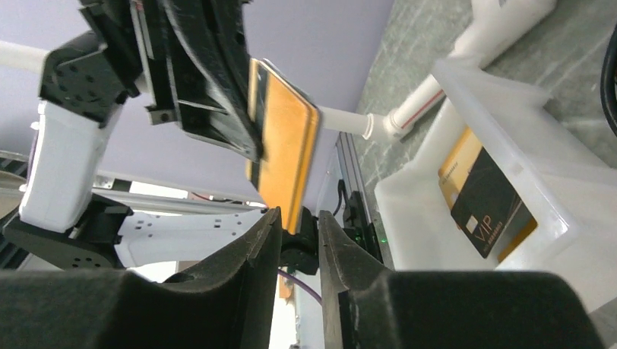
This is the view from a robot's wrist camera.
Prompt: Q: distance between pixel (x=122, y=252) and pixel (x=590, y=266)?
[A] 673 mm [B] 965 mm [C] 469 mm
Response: C

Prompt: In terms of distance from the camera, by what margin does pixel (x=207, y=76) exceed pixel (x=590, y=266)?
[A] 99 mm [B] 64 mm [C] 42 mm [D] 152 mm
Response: B

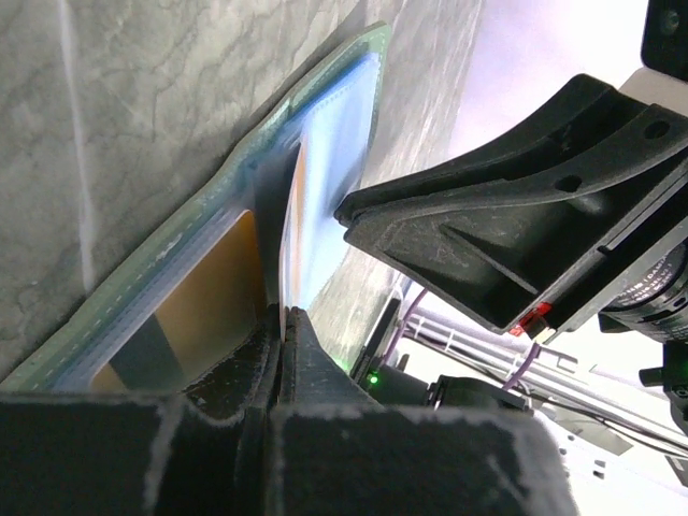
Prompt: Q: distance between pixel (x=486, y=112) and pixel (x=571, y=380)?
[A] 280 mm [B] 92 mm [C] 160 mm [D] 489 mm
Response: D

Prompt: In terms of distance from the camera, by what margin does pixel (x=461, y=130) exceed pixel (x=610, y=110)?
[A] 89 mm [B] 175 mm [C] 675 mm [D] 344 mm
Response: D

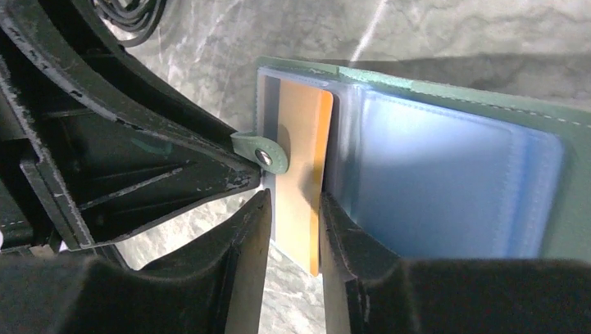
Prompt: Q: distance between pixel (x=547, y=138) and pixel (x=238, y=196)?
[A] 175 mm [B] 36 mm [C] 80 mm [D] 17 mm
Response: A

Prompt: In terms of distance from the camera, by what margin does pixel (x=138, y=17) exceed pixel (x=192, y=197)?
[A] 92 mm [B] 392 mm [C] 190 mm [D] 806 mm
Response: A

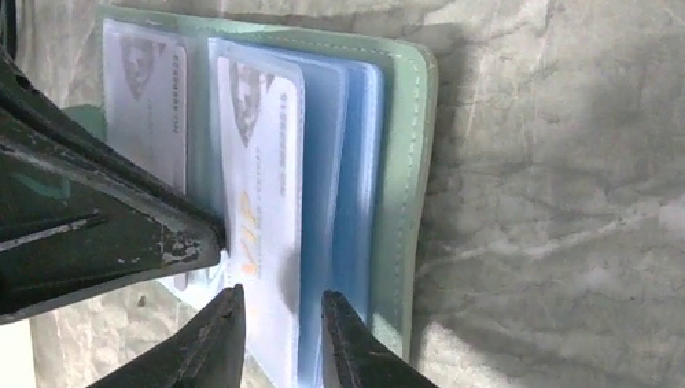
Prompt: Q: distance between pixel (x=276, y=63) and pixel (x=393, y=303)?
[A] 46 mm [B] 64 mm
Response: B

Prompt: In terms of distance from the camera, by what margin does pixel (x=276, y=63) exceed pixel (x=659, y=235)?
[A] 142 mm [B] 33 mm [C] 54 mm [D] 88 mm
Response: B

